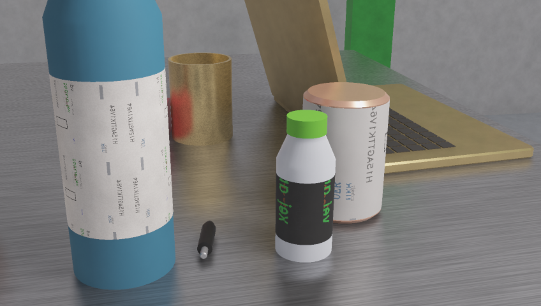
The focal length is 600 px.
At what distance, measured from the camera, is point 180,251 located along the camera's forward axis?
1.557 feet

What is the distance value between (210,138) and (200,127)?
18mm

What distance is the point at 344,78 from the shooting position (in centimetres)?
57.7

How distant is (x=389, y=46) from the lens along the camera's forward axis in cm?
182.3

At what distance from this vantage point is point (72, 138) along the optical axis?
0.389 meters

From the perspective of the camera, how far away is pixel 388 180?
61.4 centimetres

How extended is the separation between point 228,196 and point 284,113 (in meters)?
0.286

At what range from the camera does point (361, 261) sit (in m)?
0.461

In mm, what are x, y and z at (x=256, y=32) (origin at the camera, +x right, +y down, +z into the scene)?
(-19, -170, 843)

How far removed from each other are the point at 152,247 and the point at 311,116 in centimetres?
14.8

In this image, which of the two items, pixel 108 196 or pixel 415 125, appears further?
pixel 415 125

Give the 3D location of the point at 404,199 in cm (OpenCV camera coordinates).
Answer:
(12.7, 4.5, 56.9)

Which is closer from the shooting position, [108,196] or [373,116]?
[108,196]

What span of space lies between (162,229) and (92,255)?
0.165 ft

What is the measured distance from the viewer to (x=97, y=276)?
16.58 inches

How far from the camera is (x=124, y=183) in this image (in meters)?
0.398

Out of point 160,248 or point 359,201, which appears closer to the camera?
point 160,248
